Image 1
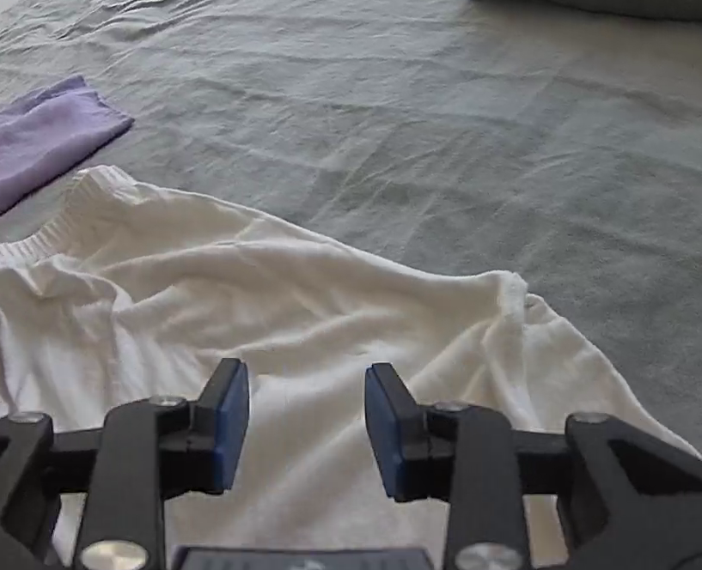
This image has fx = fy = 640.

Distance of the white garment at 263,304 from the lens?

27.8 cm

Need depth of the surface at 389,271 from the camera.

26.7 cm

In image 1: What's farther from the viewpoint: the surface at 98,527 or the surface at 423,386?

the surface at 423,386

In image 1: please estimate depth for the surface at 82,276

31.4 cm

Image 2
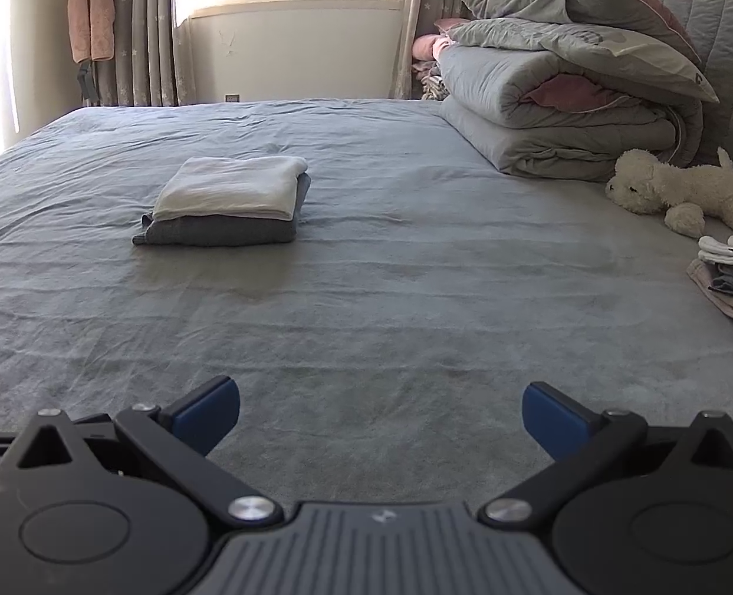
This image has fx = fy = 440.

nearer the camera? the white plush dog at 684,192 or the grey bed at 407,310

the grey bed

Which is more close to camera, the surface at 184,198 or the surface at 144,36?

the surface at 184,198

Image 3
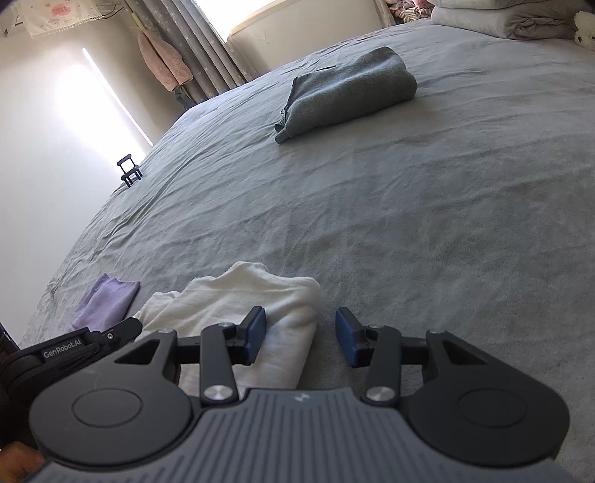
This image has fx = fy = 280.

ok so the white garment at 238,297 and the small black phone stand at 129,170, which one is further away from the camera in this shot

the small black phone stand

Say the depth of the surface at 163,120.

211.3 cm

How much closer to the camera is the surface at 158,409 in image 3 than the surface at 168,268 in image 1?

25.7 cm

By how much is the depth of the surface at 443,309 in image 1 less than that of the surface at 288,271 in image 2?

23.2 cm

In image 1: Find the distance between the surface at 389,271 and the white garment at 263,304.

5.7 cm

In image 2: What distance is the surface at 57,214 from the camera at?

60.8 cm

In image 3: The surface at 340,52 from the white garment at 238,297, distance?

100.9 cm

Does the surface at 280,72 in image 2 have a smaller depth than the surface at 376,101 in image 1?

nope

